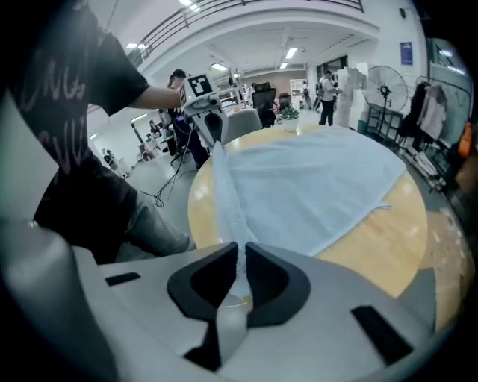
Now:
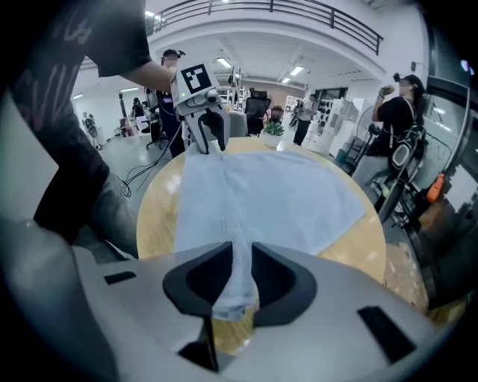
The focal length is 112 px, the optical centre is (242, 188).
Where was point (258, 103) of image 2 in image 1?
[264, 95]
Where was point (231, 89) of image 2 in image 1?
[233, 90]
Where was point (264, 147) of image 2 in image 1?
[282, 133]
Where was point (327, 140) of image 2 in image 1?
[343, 114]
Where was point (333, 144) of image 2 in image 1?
[351, 116]
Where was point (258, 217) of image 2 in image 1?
[297, 191]
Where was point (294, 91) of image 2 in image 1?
[295, 73]
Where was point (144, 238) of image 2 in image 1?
[197, 228]
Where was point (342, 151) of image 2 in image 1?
[362, 122]
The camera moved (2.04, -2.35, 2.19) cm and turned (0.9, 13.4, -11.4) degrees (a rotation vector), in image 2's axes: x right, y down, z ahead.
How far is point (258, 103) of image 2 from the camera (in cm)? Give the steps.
In image 1: (264, 95)
Lens distortion: too large to triangulate
Depth by eye ~ 176.6 cm
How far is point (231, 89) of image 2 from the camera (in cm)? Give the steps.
In image 1: (233, 90)
Lens distortion: too large to triangulate
Depth by eye ~ 195.6 cm
